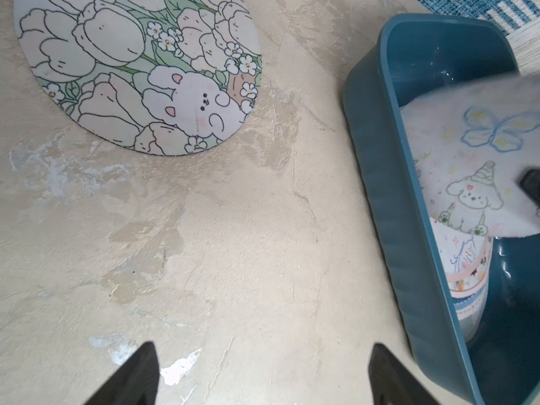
Operator: Assuming grippers parked at each side edge of the image and the closer one picks things up, will the left gripper pick up the blue butterfly at [492, 131]?
Robot: no
Operator: Swinging the camera left or right would put the round coaster at [139, 41] farther from the centre of view. Which is it?
Robot: right
